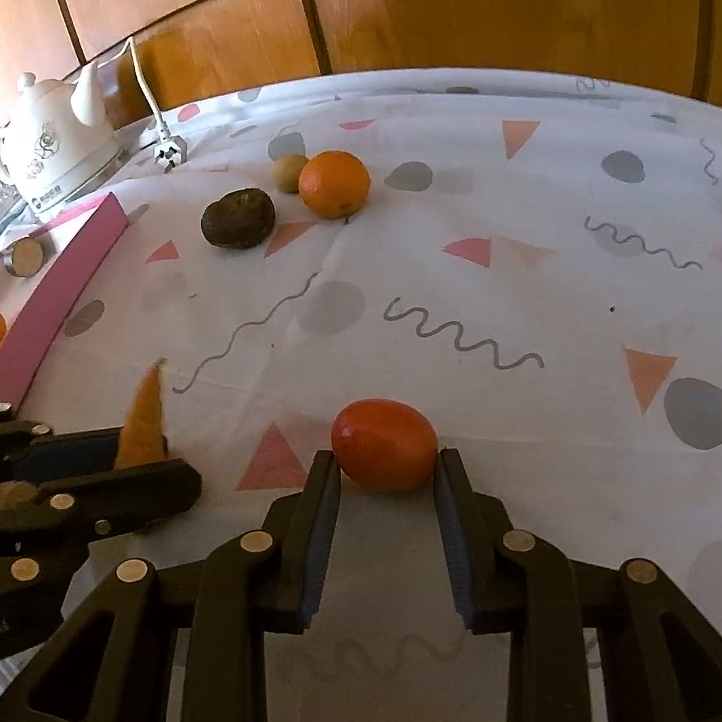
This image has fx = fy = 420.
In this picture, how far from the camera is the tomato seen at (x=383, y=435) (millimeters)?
111 mm

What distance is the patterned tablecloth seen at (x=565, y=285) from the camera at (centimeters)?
16.9 cm

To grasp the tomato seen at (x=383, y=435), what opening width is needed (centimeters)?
3.0 cm

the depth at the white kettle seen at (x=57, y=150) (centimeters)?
32.5 cm

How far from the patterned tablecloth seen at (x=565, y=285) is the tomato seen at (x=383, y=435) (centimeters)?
11.1 cm

